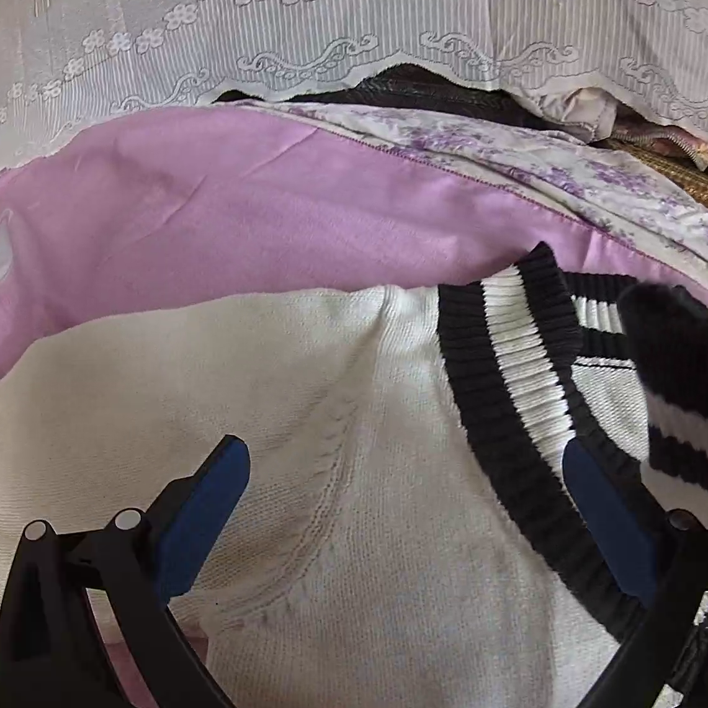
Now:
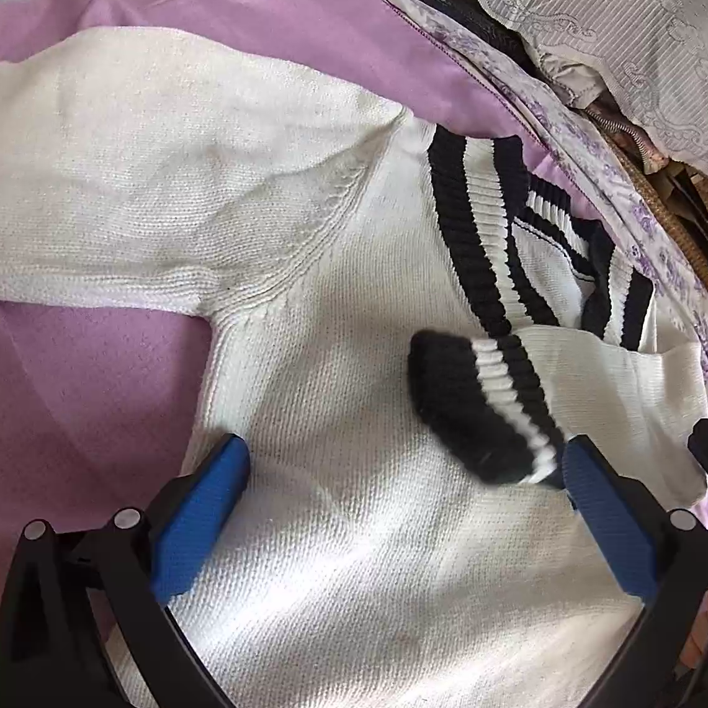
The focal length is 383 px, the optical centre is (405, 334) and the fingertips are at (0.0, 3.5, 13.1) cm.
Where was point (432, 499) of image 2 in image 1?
out of view
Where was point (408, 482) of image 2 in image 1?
out of view
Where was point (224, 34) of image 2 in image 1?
[166, 285]
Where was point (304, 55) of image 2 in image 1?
[264, 264]
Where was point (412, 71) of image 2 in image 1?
[396, 216]
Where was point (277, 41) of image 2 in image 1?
[226, 264]
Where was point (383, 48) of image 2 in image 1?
[354, 202]
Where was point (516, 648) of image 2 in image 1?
out of view
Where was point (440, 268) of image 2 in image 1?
[481, 510]
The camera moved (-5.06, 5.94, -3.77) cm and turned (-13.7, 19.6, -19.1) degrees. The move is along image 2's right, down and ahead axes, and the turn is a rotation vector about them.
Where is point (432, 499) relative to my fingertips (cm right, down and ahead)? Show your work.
Same point in image 1: out of view, so can't triangulate
Depth by eye ~ 12.2 cm
Right of the camera ~ 0.9 cm
Down from the camera ~ 5.6 cm
From the fingertips = (right, down, depth) - fingertips = (0.9, 5.6, 12.2) - (0.0, 3.5, 13.1) = (0.9, 2.1, -0.9) cm
Would the fingertips close on that exact spot? no
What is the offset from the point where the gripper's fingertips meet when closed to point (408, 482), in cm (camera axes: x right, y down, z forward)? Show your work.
Same point in image 1: out of view, so can't triangulate
Depth by eye ~ 11.9 cm
Right of the camera ~ 0.1 cm
Down from the camera ~ 4.9 cm
From the fingertips = (right, down, depth) - fingertips = (0.1, 4.9, 11.9) - (0.0, 3.5, 13.1) = (0.1, 1.4, -1.2) cm
Would the fingertips close on that exact spot? maybe
